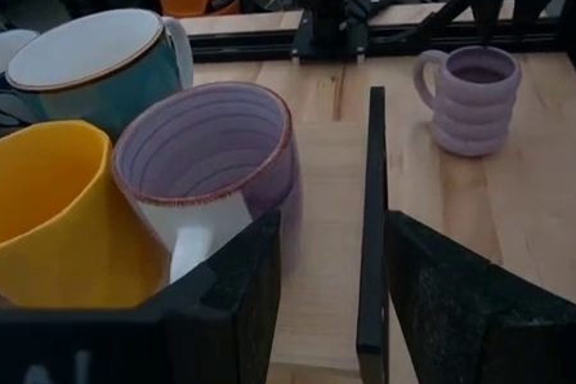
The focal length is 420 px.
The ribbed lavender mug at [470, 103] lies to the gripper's right.
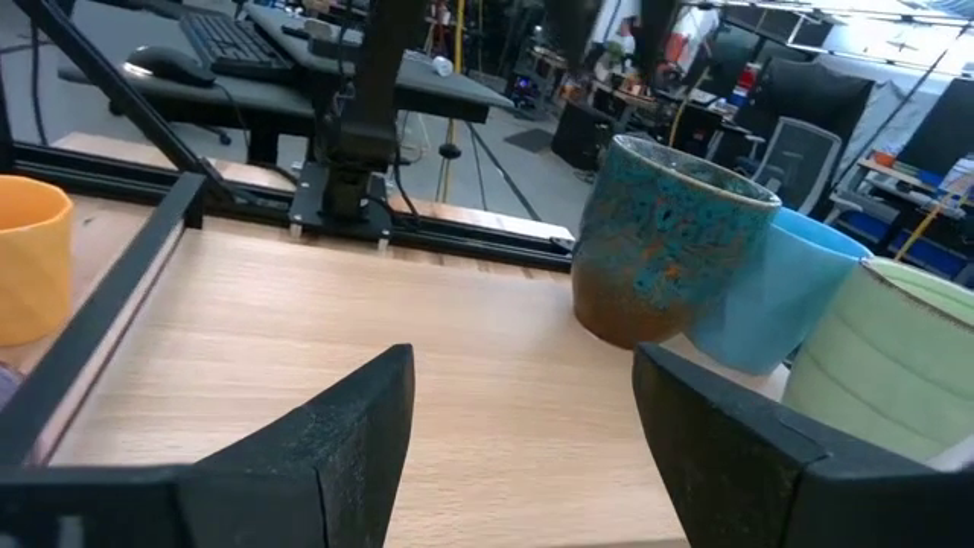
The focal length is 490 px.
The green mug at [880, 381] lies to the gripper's right.
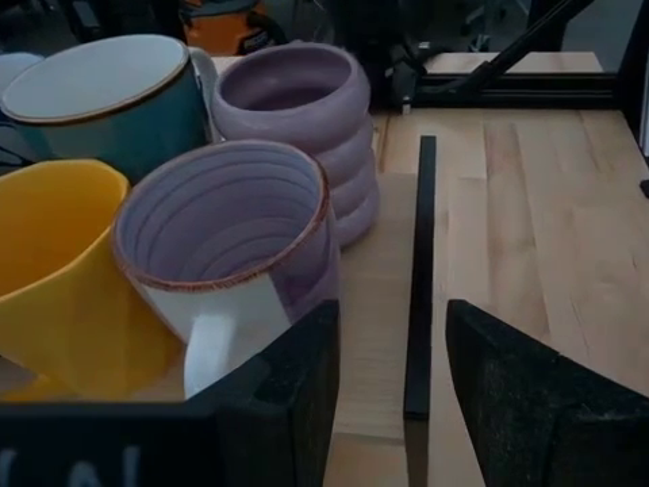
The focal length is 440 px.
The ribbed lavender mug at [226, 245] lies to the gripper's left.
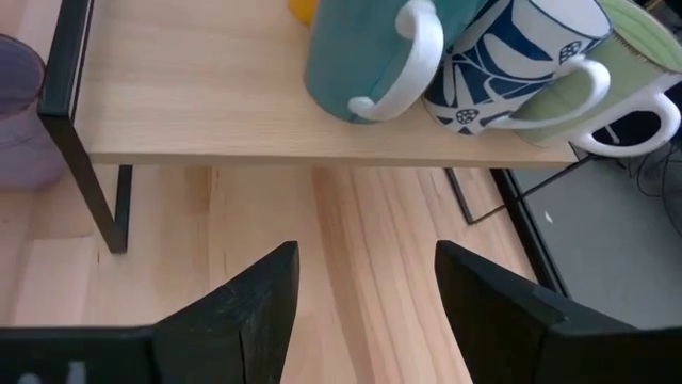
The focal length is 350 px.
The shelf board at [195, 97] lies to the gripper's left.
